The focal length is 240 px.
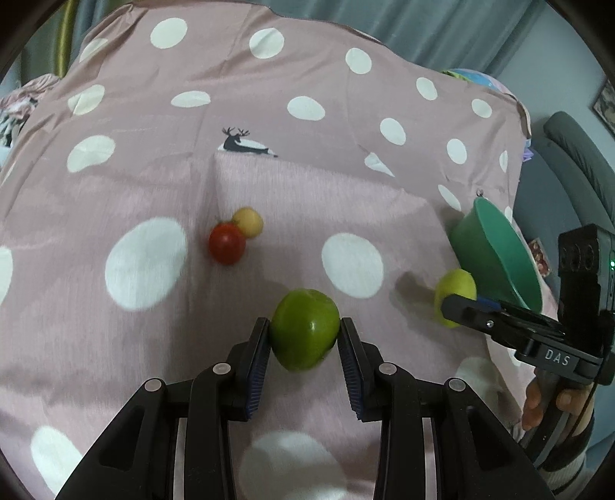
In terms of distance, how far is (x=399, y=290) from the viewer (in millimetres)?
229

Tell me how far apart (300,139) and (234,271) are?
23.2cm

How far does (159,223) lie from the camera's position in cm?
15.1

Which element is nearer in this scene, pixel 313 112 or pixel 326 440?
pixel 326 440

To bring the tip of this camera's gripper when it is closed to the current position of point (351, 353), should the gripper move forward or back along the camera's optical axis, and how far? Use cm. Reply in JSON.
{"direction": "back", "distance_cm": 4.1}

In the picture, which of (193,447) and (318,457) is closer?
(193,447)

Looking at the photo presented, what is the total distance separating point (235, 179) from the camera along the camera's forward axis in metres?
0.202

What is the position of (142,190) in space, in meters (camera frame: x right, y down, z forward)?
(-0.144, -0.063, 0.166)

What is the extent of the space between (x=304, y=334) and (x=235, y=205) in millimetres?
143

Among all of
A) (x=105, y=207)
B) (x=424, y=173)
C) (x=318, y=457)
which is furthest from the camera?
(x=424, y=173)

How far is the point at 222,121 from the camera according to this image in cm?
27.7

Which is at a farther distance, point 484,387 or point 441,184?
point 441,184

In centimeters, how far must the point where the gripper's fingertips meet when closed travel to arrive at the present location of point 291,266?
7.8

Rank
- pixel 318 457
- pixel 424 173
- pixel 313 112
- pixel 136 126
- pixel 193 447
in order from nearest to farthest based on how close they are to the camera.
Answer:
pixel 193 447
pixel 318 457
pixel 136 126
pixel 313 112
pixel 424 173

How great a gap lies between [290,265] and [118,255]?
14.2 cm

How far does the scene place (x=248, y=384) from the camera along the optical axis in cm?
7.3

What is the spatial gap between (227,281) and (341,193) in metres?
0.151

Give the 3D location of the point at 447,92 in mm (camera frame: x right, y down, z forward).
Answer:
(383, -456, 423)

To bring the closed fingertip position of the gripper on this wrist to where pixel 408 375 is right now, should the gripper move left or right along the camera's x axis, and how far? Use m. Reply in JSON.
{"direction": "right", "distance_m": 0.037}

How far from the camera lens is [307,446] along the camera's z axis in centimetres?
12.8

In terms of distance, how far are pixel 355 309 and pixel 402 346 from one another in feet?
0.193

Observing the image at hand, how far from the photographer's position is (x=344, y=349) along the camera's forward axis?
98 mm

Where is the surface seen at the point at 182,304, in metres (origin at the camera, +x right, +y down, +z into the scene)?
(-0.073, 0.025, 0.126)

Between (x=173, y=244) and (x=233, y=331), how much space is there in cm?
7.3

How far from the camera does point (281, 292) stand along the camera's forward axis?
18.5cm

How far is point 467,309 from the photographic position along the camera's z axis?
131mm

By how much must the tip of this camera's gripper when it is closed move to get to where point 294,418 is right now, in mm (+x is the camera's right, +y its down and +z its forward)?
(-7, 72, 7)
